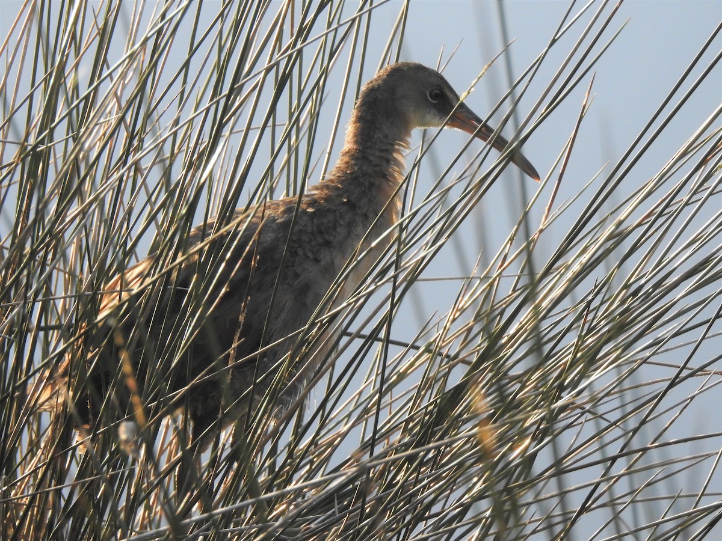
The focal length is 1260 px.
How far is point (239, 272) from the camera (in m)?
0.694
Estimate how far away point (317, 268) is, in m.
0.701
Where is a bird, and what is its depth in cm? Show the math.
Position in the image: (257, 278)
Endpoints: (80, 430), (462, 101)
Size in pixels = √((462 − 80)² + (430 − 101)²) = 504 px
True size ≈ 27.0 cm
Distance from the camera = focal length × true size / size in pixels = 1260 × 27.0 / 504 = 67.5 cm
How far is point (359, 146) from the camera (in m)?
0.762
